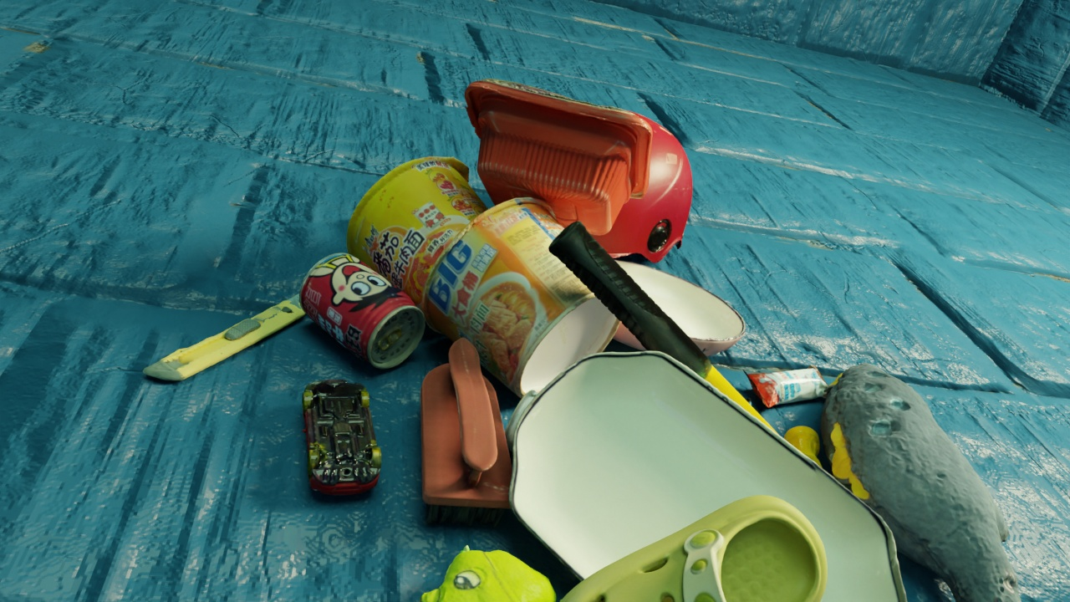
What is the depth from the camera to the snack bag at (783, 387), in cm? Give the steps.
Edges: (755, 391), (827, 384)
Physical size across the view ≈ 7.1 cm
Size in the image = √((827 − 755)² + (391 − 384)²) = 72 px
Focal length ≈ 770 px
Distance from the camera = focal length × physical size / size in the image = 770 × 7.1 / 72 = 75.9 cm
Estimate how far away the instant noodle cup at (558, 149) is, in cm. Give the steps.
Edges: (467, 114), (649, 160)
Physical size across the view ≈ 17.1 cm
Size in the image = √((649 − 467)² + (160 − 114)²) = 188 px
Distance from the camera = focal length × physical size / size in the image = 770 × 17.1 / 188 = 70.0 cm
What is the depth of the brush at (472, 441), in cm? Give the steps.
Edges: (463, 337), (466, 524)
Physical size across the view ≈ 13.5 cm
Size in the image = √((466 − 463)² + (524 − 337)²) = 187 px
Distance from the camera = focal length × physical size / size in the image = 770 × 13.5 / 187 = 55.6 cm
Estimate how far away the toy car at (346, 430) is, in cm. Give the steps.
Edges: (337, 379), (347, 495)
Physical size across the view ≈ 8.3 cm
Size in the image = √((347 − 337)² + (495 − 379)²) = 116 px
Distance from the camera = focal length × physical size / size in the image = 770 × 8.3 / 116 = 55.1 cm
